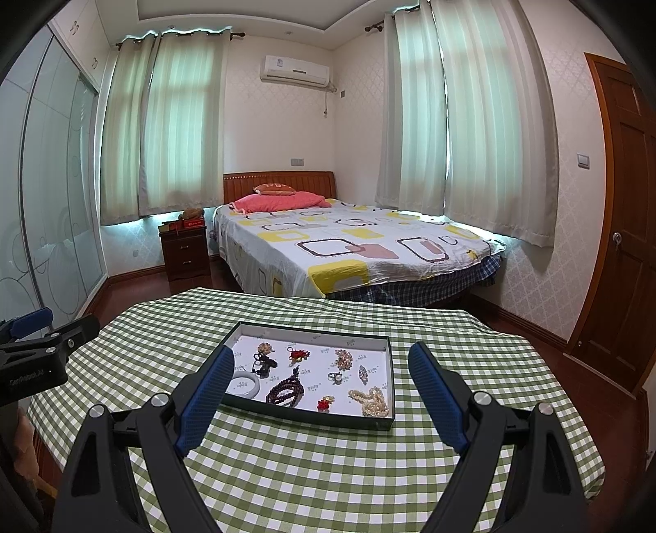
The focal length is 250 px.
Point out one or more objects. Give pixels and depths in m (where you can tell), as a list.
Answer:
- wall air conditioner [295, 70]: 2.152 m
- dark nightstand [185, 252]: 2.105 m
- made bed [348, 250]: 0.968 m
- wooden door [627, 230]

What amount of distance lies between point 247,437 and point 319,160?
3127 millimetres

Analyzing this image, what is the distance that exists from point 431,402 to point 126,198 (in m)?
2.71

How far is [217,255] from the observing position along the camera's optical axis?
2.52 meters

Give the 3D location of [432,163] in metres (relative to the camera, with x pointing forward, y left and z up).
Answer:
(1.665, -0.887, 0.926)

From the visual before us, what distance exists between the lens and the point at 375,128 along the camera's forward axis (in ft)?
7.22

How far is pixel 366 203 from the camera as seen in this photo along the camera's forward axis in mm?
2602

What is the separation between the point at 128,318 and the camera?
583mm

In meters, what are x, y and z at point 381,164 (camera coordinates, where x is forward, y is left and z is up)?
(2.153, -0.590, 1.112)

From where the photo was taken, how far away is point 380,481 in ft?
0.79

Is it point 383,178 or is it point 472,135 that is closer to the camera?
point 472,135

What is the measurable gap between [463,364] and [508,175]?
4.782ft

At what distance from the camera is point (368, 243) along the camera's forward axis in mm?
1093

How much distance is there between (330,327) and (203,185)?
231.9 centimetres

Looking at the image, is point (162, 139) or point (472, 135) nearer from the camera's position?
point (472, 135)

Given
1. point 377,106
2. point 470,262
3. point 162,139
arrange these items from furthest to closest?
point 377,106 → point 162,139 → point 470,262

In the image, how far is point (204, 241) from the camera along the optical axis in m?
2.17

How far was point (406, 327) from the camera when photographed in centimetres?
57.0
